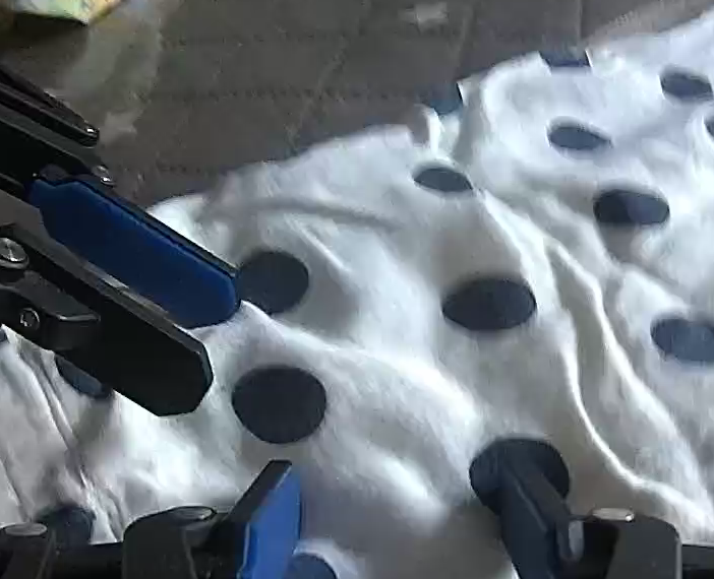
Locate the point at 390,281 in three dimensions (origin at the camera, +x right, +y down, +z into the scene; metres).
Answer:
(0.009, -0.002, 0.198)

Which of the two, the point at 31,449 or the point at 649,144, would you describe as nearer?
the point at 31,449

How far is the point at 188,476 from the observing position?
16.6 cm

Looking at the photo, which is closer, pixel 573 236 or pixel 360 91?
pixel 573 236

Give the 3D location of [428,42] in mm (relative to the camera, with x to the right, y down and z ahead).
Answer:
(33, -119, 350)

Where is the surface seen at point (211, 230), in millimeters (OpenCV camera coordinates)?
(-42, -17, 216)

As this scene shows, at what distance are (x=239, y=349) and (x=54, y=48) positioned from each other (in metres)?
0.327

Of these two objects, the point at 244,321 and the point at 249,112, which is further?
the point at 249,112

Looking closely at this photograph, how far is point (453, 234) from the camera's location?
20.8 centimetres

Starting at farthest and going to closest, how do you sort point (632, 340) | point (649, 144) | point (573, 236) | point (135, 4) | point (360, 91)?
point (135, 4)
point (360, 91)
point (649, 144)
point (573, 236)
point (632, 340)

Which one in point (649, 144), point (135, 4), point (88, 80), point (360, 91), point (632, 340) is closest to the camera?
point (632, 340)

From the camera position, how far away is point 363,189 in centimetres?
22.1

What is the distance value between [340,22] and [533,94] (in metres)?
0.150

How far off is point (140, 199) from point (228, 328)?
0.125 metres

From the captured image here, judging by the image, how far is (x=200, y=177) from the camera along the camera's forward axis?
0.983 feet

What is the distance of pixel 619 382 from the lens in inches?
6.83

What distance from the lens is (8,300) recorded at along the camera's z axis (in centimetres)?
13.8

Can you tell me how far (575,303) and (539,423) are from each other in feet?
0.127

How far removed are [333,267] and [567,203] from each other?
7.6cm

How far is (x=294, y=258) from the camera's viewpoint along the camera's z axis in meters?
0.205

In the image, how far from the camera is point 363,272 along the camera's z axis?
0.655ft

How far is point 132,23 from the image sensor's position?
427 mm

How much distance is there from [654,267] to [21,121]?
183mm
